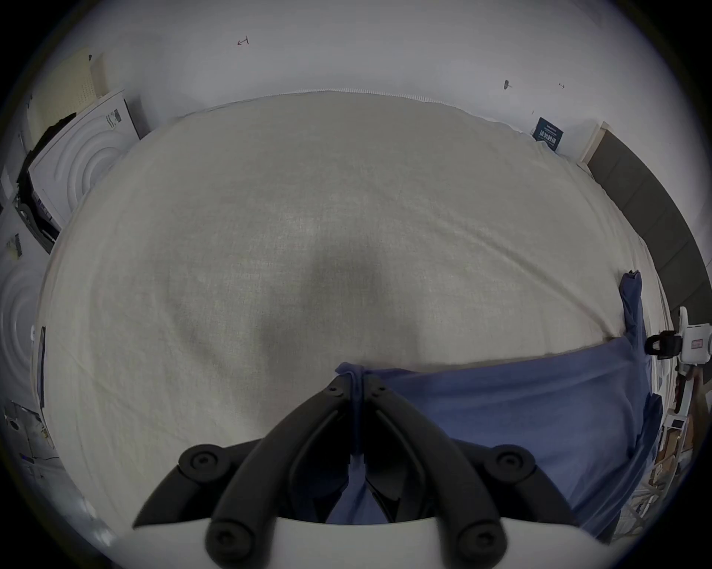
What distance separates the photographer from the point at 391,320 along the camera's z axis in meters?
0.14

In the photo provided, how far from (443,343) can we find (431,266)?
0.206ft

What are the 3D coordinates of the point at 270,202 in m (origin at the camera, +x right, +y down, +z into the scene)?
(-0.092, -0.089, 0.203)

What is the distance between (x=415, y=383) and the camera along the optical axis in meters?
0.14

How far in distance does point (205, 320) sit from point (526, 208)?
382mm

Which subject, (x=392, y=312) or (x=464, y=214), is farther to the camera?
(x=464, y=214)

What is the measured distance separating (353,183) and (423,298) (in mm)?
149

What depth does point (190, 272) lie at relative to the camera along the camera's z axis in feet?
0.53

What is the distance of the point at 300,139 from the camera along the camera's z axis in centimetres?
29.6

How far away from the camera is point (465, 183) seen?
230mm

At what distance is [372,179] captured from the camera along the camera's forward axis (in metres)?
0.22

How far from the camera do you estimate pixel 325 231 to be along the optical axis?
7.08 inches

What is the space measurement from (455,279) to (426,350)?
6.3 centimetres

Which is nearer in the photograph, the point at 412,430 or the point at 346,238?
the point at 412,430

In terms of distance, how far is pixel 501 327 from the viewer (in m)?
0.14

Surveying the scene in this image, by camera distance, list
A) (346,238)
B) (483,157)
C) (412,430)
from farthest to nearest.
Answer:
(483,157)
(346,238)
(412,430)

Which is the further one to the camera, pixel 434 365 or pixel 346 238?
pixel 346 238

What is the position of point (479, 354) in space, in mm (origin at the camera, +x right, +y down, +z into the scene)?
(86, 48, 127)

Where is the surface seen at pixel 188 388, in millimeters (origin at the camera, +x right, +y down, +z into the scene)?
(-124, 76, 111)

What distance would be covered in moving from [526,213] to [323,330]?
0.936ft

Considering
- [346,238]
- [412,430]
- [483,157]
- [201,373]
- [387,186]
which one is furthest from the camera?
[483,157]

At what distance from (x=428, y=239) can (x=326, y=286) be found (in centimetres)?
9.7

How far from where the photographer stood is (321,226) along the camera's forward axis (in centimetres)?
18.3
